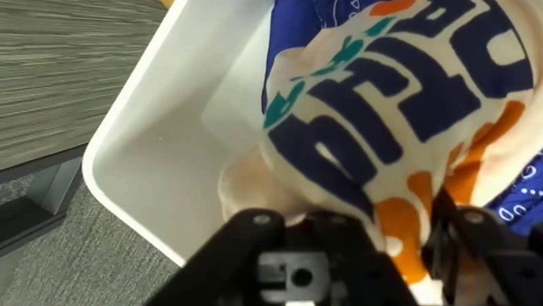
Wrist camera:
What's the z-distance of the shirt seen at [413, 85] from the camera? Close to 14.0 centimetres.
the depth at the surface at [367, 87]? I'd estimate 14.1 centimetres.
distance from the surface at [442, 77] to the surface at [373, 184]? It comes to 4.0 centimetres.
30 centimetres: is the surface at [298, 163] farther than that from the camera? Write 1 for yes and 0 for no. 0
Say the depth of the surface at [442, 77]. Depth: 14.2 centimetres.
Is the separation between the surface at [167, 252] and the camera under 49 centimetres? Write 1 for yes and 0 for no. 1
